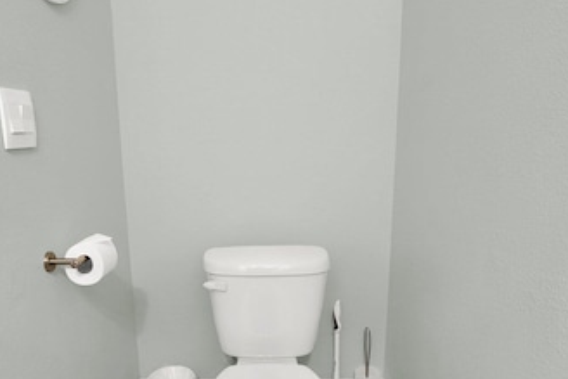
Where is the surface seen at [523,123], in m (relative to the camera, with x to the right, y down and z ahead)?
(0.43, -0.11, 0.86)

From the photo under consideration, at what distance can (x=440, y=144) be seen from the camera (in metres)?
1.24

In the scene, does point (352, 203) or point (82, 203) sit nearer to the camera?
point (82, 203)

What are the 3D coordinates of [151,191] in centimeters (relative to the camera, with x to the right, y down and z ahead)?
(-49, 1, 160)

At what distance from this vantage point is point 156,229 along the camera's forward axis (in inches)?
63.6

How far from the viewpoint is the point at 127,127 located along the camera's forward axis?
1570 mm

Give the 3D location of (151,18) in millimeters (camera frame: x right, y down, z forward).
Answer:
(-453, -564, 1542)

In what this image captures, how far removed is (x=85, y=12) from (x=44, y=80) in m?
0.37

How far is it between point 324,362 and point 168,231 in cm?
81

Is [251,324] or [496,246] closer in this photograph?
[496,246]

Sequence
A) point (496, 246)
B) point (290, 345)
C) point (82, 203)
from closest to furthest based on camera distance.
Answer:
point (496, 246) < point (82, 203) < point (290, 345)

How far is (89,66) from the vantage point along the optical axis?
132 cm

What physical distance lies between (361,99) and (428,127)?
34 cm

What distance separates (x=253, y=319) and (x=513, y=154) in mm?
888

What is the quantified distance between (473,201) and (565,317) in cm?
38

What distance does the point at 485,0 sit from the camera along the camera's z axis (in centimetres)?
103

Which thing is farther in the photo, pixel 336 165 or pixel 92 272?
pixel 336 165

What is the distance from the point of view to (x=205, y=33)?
1556 millimetres

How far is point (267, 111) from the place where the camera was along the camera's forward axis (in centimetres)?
159

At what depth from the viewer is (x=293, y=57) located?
158 centimetres

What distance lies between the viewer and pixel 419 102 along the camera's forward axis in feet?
4.59

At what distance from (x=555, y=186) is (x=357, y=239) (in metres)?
0.93

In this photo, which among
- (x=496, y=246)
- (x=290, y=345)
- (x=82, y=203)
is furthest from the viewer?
(x=290, y=345)
